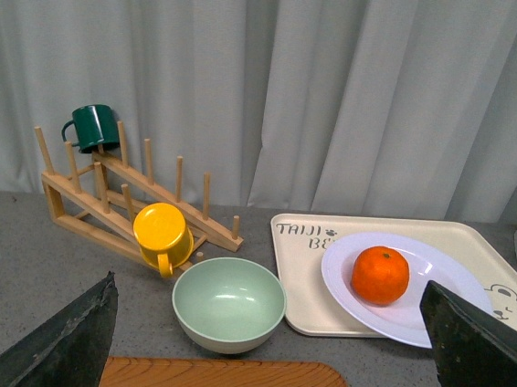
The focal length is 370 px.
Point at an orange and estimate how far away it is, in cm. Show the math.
Position in the image: (380, 280)
Opposite edges: (374, 303), (388, 247)
Apparent span = sqrt((388 - 374)^2 + (303 - 247)^2) = 58 px
Actual span ≈ 7.8 cm
Distance from the camera = focal length * actual span / apparent span = 370 * 7.8 / 58 = 49.8 cm
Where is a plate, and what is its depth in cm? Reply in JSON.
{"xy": [398, 319], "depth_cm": 49.2}
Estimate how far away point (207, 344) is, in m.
0.390
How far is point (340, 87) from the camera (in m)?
0.605
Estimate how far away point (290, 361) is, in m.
0.417
